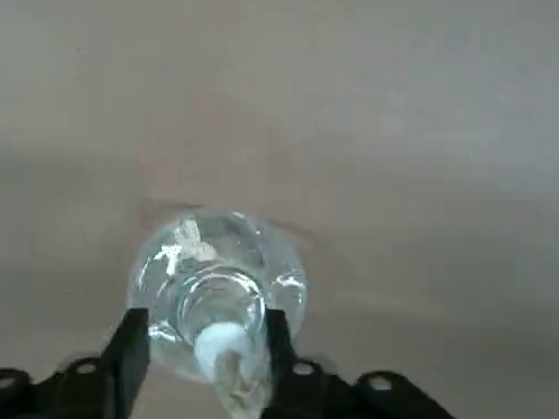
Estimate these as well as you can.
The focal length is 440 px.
Q: If I want the fingers aimed exactly at the alcohol lamp at (219,294), how do I shift them without going forward?
A: Just 0.004 metres to the right and 0.010 metres up.
